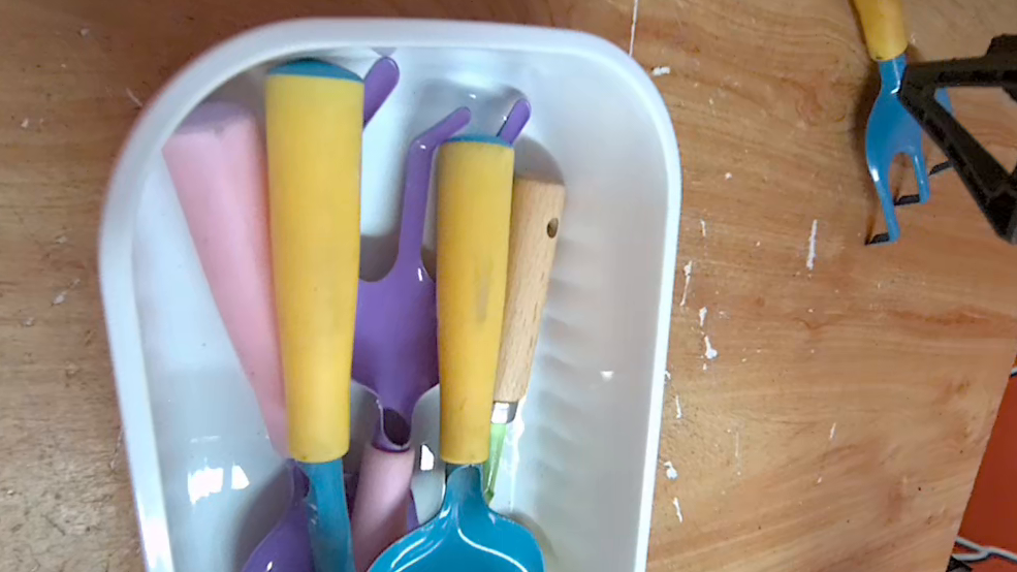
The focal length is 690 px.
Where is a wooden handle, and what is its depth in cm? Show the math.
Position in the image: (535, 196)
Edge pixels: (517, 401), (540, 180)
Apparent span = sqrt((540 - 517)^2 + (401 - 180)^2) = 222 px
Real span ≈ 7.8 cm
Distance = focal length * real span / apparent span = 690 * 7.8 / 222 = 24.2 cm
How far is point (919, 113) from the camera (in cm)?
31.6
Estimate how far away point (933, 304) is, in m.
0.504
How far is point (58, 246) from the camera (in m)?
0.187
